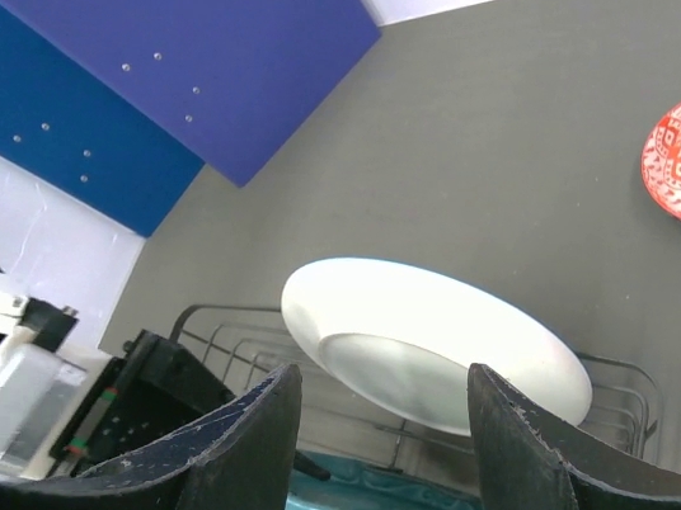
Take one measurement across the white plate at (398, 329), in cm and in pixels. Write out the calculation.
Real size ≈ 18.9 cm
Edge pixels: (283, 292), (587, 409)
Size in pixels = √((587 - 283)² + (409 - 292)²) = 326 px
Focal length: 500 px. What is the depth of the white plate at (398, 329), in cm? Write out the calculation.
Depth = focal length · real size / size in pixels = 500 · 18.9 / 326 = 29.0 cm
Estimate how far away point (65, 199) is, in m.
0.74
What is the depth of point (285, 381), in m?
0.13
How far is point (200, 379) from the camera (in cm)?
24.7
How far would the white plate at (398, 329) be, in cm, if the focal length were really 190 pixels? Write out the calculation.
Depth = focal length · real size / size in pixels = 190 · 18.9 / 326 = 11.0 cm
